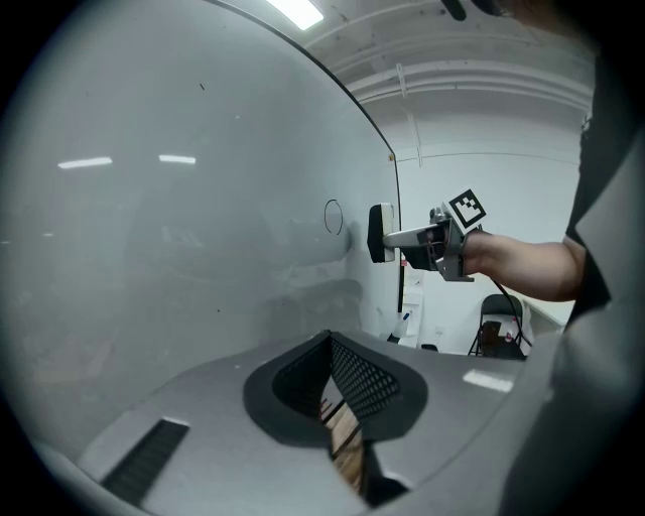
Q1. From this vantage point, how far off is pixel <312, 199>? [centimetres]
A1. The range from the camera to pixel <312, 199> is 23.3 cm.

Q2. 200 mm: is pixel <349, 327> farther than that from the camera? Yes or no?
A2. Yes

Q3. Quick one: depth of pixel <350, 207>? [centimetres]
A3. Pixel <350, 207> has a depth from the camera of 32.3 cm.

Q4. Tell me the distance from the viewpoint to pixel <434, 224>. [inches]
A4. Along the camera's viewing axis, pixel <434, 224> is 8.6 in out.

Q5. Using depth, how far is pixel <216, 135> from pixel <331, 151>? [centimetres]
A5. The real-world distance between pixel <216, 135> and pixel <331, 151> is approximately 21.3 cm.

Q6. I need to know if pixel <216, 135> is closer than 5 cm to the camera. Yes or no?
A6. No

